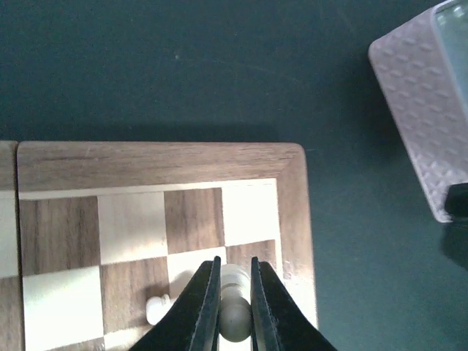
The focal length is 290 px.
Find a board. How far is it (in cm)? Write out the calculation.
Pixel: (122, 219)
Edges: (21, 248), (311, 237)
Size in pixels = √((311 - 21)² + (248 - 237)²) = 290 px
Real size ≈ 14.2 cm
Depth = focal length × real size / size in pixels = 290 × 14.2 / 290 = 14.2 cm
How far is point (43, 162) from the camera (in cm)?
11.9
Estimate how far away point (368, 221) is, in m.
0.221
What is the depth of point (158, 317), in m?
0.124
